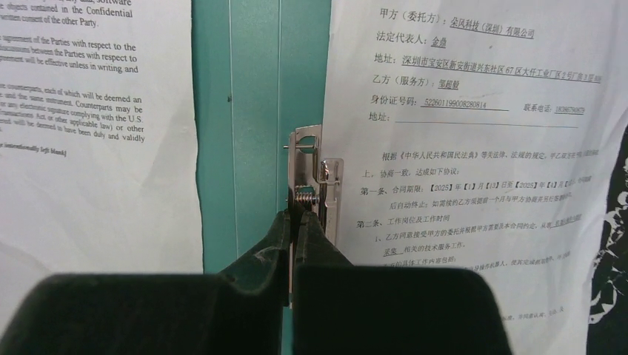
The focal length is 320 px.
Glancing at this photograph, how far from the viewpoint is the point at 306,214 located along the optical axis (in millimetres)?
136

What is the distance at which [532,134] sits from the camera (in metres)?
0.189

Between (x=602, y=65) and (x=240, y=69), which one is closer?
(x=240, y=69)

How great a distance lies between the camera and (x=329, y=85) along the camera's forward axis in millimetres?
157

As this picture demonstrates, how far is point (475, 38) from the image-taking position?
0.167 m

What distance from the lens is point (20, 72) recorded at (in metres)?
0.156

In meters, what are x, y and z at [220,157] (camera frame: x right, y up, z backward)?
(-0.048, 0.012, -0.165)

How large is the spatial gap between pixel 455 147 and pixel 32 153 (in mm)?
230

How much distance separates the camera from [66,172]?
6.70 inches

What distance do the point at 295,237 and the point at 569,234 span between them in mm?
205

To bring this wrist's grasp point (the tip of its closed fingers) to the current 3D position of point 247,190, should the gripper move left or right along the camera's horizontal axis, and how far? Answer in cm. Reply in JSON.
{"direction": "left", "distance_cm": 2.7}

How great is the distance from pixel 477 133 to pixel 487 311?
17.4 centimetres

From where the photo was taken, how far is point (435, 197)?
0.188 meters

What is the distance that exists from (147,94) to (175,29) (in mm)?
34

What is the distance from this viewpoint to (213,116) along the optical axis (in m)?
0.158

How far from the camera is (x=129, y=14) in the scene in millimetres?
145

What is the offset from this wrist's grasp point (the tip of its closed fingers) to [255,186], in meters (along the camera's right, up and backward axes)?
(-0.023, 0.014, -0.020)

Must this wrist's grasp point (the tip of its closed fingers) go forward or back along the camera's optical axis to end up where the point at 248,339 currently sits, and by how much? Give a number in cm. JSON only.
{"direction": "back", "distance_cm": 10.0}

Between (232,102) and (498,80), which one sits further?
(498,80)

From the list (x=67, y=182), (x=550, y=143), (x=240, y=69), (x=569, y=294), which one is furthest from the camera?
(x=569, y=294)

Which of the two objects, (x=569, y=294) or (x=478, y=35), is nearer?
(x=478, y=35)

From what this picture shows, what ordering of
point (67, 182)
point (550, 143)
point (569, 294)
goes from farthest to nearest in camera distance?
point (569, 294) → point (550, 143) → point (67, 182)

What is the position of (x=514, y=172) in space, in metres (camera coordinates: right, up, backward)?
(0.121, 0.005, -0.193)

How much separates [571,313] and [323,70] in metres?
0.256

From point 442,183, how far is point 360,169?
2.05 inches

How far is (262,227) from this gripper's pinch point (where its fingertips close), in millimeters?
34

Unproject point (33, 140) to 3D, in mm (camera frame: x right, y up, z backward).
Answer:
(-147, 21, -166)
